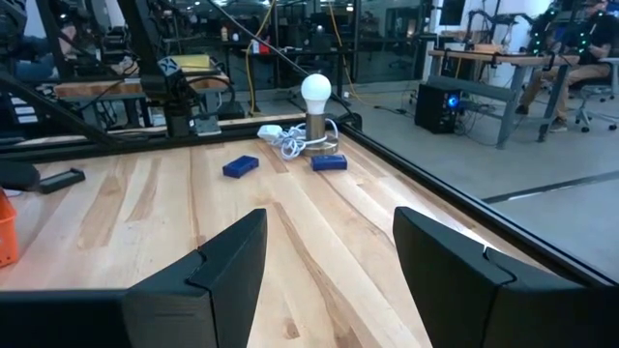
Along the viewing direction, how far away is pixel (x=529, y=203)?
A: 1152 mm
B: 2059 mm
C: 3680 mm
D: 644 mm

B

Compute the depth of pixel (x=248, y=246) in camera coordinates.
A: 44 mm
B: 83 mm
C: 157 mm

B

Of pixel (x=76, y=265) and pixel (x=259, y=275), which has the smaller depth?
A: pixel (x=259, y=275)
B: pixel (x=76, y=265)

A

Please tell me the depth of pixel (x=346, y=139) as seen from the camera.
A: 442 mm
B: 726 mm

B

How far is pixel (x=259, y=275) from pixel (x=324, y=45)?
A: 1099 mm
B: 6882 mm
C: 3734 mm
D: 2025 mm

C

Find the depth of pixel (x=366, y=127).
A: 7496 mm
B: 32906 mm
C: 3578 mm
D: 15706 mm

C

What's the depth to pixel (x=324, y=45)?
A: 15459 mm
B: 1684 mm
C: 7382 mm
D: 3525 mm

D

Report the point-to-point distance between pixel (x=76, y=265) and pixel (x=529, y=203).
A: 2421 mm
B: 6438 mm
C: 3948 mm

A

